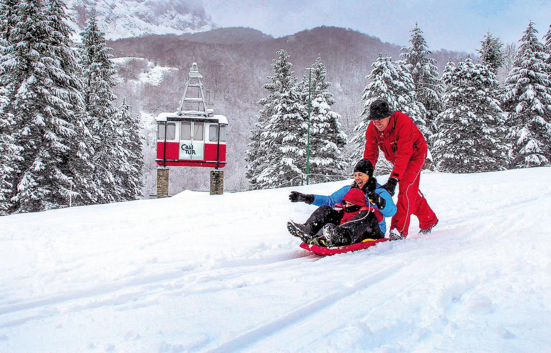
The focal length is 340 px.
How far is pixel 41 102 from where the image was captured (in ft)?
50.4

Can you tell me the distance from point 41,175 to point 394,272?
16.4 metres

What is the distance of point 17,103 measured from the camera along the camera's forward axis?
48.5 feet

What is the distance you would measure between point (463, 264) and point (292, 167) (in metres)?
17.9

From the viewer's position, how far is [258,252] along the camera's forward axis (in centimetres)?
442

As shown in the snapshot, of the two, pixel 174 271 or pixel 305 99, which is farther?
pixel 305 99

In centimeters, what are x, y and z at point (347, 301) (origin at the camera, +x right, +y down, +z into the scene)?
(56, 96, 262)

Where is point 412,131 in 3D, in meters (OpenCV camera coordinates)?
(1.98, -0.65, 4.88)

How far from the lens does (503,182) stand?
30.7 ft

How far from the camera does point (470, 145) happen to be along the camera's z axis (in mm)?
23141

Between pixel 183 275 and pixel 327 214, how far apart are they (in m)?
2.02

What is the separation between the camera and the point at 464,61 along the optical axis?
24688 millimetres

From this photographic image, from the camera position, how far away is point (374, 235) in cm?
426

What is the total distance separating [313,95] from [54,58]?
15.6 meters

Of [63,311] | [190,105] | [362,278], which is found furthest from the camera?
[190,105]

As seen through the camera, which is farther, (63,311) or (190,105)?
(190,105)

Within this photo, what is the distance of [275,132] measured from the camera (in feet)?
73.8

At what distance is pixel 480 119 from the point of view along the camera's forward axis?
2316 cm

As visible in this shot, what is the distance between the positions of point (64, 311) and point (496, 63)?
33875 mm

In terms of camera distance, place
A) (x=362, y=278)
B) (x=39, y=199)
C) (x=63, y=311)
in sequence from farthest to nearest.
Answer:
1. (x=39, y=199)
2. (x=362, y=278)
3. (x=63, y=311)

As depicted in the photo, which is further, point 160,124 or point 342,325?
point 160,124

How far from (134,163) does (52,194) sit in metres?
14.9

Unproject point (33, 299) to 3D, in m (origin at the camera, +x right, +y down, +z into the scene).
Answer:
(-2.09, 1.06, 2.92)
